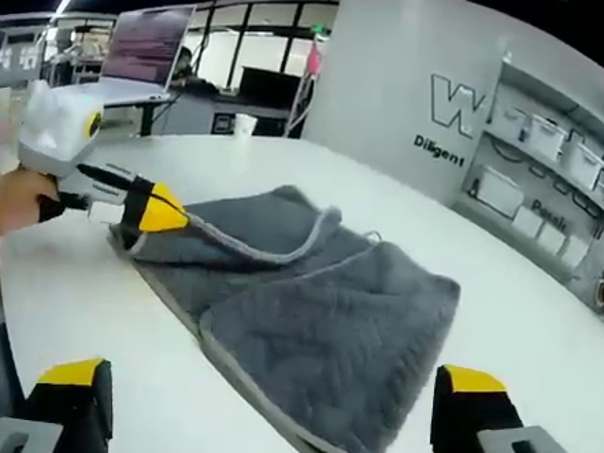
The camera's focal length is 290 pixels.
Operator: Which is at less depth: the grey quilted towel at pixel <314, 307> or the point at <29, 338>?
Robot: The point at <29, 338>.
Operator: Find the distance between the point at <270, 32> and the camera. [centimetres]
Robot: About 366 centimetres.
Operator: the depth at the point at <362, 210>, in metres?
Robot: About 0.64 metres.
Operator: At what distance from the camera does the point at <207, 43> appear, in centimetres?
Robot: About 434 centimetres.
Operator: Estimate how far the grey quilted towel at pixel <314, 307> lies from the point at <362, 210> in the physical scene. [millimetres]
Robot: About 394 millimetres.
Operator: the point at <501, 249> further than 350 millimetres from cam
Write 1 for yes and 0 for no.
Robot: 1
